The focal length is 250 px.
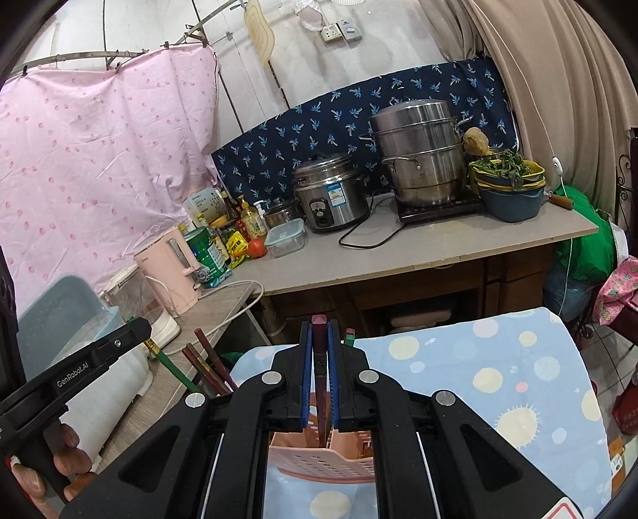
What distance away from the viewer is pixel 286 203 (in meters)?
1.107

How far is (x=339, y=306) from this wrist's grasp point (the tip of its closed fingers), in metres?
0.716

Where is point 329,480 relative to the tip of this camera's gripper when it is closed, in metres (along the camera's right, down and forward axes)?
(0.011, 0.241, 0.107)

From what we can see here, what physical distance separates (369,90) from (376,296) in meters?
0.831

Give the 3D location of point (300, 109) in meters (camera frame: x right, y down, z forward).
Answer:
(-0.092, -0.699, 0.930)

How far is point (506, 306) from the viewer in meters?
0.679

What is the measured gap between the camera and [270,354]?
0.517 m

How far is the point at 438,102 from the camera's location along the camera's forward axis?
20.94 inches

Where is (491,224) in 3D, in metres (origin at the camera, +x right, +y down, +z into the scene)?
(0.490, -0.127, 0.580)

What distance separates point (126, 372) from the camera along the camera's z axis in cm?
36.1

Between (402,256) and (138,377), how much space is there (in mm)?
695

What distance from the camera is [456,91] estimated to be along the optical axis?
0.720 metres

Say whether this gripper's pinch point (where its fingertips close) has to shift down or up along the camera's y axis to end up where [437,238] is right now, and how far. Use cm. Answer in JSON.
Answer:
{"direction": "up", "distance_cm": 12.0}

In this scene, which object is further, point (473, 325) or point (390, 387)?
point (473, 325)

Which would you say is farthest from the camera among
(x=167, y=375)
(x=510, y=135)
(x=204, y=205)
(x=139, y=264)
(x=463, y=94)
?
(x=204, y=205)

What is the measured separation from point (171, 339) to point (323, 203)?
65.2 cm

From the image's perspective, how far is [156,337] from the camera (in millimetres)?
556

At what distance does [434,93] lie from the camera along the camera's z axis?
2.488ft

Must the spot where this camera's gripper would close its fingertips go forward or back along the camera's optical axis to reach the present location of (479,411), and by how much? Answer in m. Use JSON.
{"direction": "forward", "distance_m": 0.113}

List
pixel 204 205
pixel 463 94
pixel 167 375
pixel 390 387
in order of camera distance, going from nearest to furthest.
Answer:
pixel 390 387
pixel 167 375
pixel 463 94
pixel 204 205

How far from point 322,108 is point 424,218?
0.652 metres

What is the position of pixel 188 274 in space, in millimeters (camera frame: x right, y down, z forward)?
(-422, 18, 712)

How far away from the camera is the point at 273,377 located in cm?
7.3

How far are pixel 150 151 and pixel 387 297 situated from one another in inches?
43.90

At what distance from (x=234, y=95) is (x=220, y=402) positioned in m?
1.427

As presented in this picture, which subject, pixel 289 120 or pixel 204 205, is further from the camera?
pixel 204 205

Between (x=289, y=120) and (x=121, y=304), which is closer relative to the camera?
(x=121, y=304)
